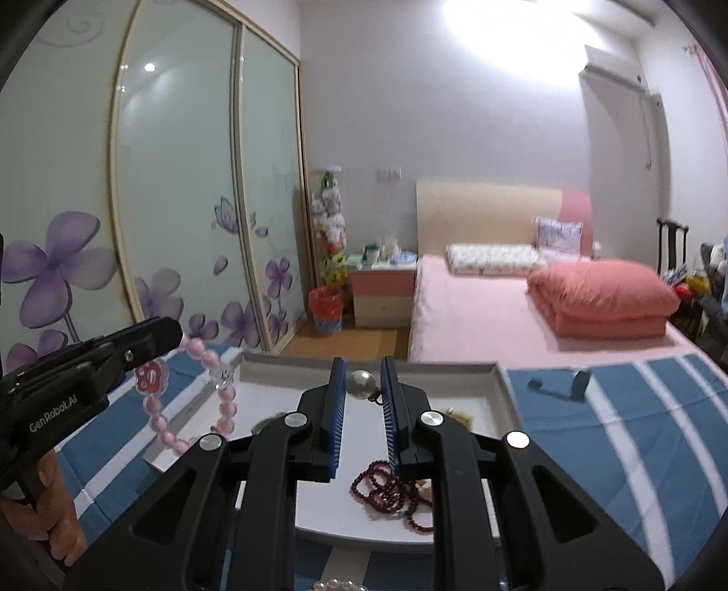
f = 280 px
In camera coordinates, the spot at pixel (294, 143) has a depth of 191.7cm.
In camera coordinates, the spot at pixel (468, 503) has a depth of 4.5cm.
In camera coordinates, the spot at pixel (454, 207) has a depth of 191.0cm.
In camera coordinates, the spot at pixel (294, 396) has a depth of 31.2cm.
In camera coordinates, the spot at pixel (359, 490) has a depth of 18.9cm.
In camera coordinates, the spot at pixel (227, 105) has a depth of 114.1cm.
